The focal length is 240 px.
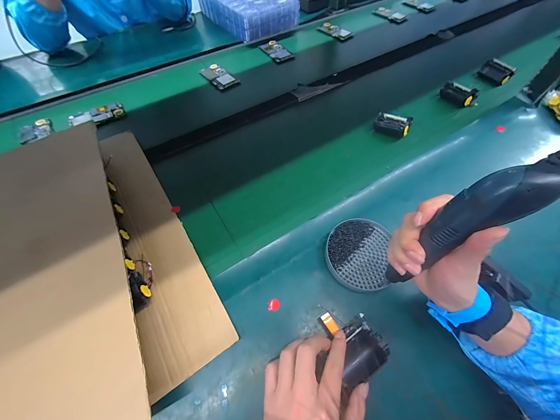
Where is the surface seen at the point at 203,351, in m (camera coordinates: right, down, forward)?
(-0.100, 0.186, 0.310)

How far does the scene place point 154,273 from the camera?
36.9 centimetres

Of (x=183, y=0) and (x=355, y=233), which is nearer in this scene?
(x=355, y=233)

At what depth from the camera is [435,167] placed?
1.558 ft

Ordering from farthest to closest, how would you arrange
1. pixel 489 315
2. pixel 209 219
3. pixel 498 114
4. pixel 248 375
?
pixel 498 114 > pixel 209 219 > pixel 248 375 > pixel 489 315

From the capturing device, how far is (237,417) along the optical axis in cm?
28.4

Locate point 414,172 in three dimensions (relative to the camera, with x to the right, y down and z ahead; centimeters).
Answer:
(26.6, -7.3, 46.8)

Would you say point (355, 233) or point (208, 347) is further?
point (355, 233)

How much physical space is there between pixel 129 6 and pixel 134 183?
72.7cm

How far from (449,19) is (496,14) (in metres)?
0.16

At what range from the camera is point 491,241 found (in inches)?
7.64

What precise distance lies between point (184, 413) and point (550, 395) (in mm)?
404

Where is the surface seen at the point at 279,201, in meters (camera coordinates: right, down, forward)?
(0.000, -0.017, 0.465)

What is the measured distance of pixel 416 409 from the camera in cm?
29.4

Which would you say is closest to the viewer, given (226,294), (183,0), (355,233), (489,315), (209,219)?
(489,315)

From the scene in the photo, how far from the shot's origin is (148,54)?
0.88 m

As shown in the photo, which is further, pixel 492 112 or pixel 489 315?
pixel 492 112

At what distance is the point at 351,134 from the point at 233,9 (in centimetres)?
55.9

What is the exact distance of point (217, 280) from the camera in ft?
1.19

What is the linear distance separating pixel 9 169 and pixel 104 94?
1.046ft

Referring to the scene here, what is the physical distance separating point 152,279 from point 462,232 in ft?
1.31

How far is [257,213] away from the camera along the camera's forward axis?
1.469ft

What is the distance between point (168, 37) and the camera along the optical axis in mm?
875
